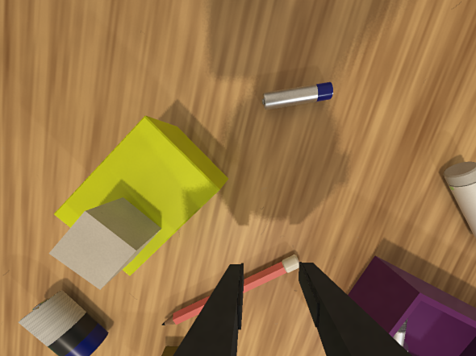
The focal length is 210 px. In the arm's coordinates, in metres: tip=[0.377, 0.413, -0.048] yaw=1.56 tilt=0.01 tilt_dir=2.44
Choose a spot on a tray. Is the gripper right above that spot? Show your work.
Tray: pixel (437, 330)
Where the gripper would land: (265, 237)
Error right in the image ≈ 0.150 m
Error up in the image ≈ -0.088 m
Image right, in the arm's axes = (cos(yaw), sin(yaw)) = (cos(1.56), sin(1.56)) = (0.011, 1.000)
Image up, in the arm's axes = (-sin(yaw), cos(yaw)) = (-1.000, 0.011)
Move = error right × image right + error up × image up = 0.150 × (0.011, 1.000) + (-0.088) × (-1.000, 0.011) = (0.090, 0.149) m
Target = tip + move = (0.377, 0.413) + (0.090, 0.149) = (0.467, 0.562) m
Length of the move = √(0.090² + 0.149²) = 0.174 m
Lined up (within 0.02 m)? 0.174 ≥ 0.02, so no
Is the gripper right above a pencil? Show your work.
Pencil: pixel (248, 284)
Where the gripper would land: (265, 237)
Error right in the image ≈ -0.013 m
Error up in the image ≈ -0.033 m
Image right, in the arm's axes = (cos(yaw), sin(yaw)) = (cos(1.56), sin(1.56)) = (0.011, 1.000)
Image up, in the arm's axes = (-sin(yaw), cos(yaw)) = (-1.000, 0.011)
Move = error right × image right + error up × image up = -0.013 × (0.011, 1.000) + (-0.033) × (-1.000, 0.011) = (0.033, -0.013) m
Target = tip + move = (0.377, 0.413) + (0.033, -0.013) = (0.410, 0.400) m
Length of the move = √(0.033² + (-0.013)²) = 0.035 m
Lined up (within 0.02 m)? 0.035 ≥ 0.02, so no
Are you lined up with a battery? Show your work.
Battery: pixel (298, 96)
Where the gripper would land: (265, 237)
Error right in the image ≈ 0.020 m
Error up in the image ≈ 0.099 m
Image right, in the arm's axes = (cos(yaw), sin(yaw)) = (cos(1.56), sin(1.56)) = (0.011, 1.000)
Image up, in the arm's axes = (-sin(yaw), cos(yaw)) = (-1.000, 0.011)
Move = error right × image right + error up × image up = 0.020 × (0.011, 1.000) + 0.099 × (-1.000, 0.011) = (-0.099, 0.021) m
Target = tip + move = (0.377, 0.413) + (-0.099, 0.021) = (0.278, 0.434) m
Length of the move = √((-0.099)² + 0.021²) = 0.101 m
Lined up (within 0.02 m)? 0.101 ≥ 0.02, so no
